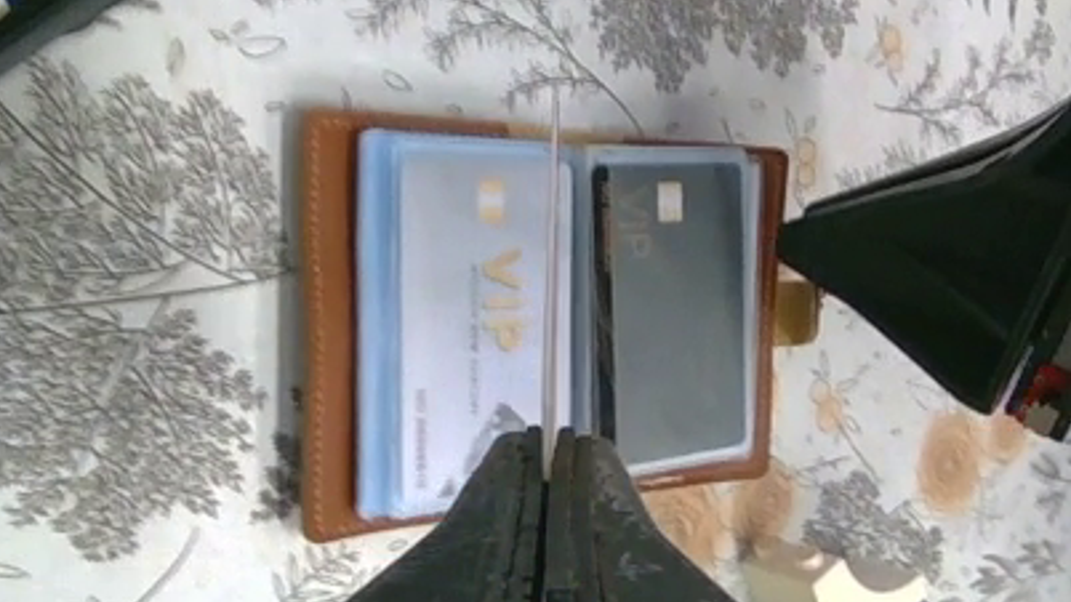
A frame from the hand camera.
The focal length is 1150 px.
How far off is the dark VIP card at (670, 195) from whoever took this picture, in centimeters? Roughly 33.0 centimeters.
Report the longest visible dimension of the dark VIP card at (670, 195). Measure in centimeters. Estimated 9.2 centimeters.
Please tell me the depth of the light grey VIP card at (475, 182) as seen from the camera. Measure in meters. I'd say 0.295 meters.
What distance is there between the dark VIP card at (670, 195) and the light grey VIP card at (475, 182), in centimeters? The distance is about 6.4 centimeters.
